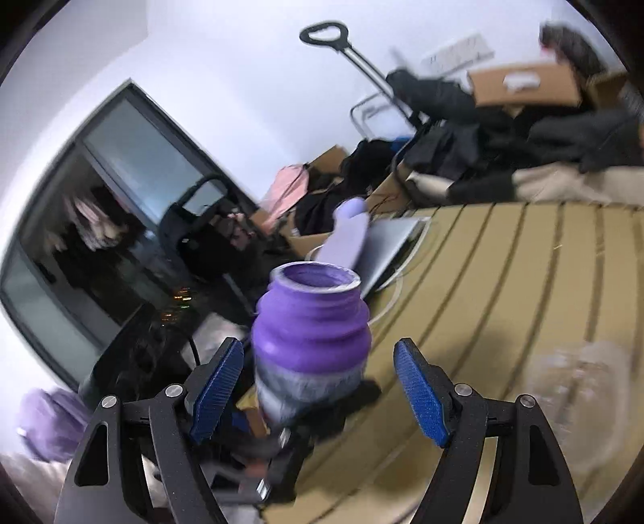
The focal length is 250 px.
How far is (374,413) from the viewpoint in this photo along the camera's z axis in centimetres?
21.9

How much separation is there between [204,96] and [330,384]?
189.1 cm

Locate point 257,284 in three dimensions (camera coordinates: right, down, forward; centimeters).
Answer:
(-23.9, 5.3, 94.4)

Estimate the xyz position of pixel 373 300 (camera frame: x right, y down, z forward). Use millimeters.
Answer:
(80, 42, 356)

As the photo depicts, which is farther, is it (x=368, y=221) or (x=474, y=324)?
(x=368, y=221)

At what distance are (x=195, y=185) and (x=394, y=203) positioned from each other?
745mm

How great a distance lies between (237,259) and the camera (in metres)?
1.06

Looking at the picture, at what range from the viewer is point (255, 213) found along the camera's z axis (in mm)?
1438

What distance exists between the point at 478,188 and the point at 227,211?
0.93 metres

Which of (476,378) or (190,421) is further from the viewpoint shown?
(476,378)

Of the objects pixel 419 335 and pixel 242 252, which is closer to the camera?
pixel 419 335

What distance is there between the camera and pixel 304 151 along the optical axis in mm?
1394

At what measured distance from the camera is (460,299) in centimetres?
24.2

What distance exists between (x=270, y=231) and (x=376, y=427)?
1242mm

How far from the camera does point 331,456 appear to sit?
0.21 meters

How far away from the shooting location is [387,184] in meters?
0.57

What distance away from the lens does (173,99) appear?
3.893ft

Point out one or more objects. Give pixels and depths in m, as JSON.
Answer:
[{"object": "slatted worktop", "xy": [523, 282], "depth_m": 0.185}]
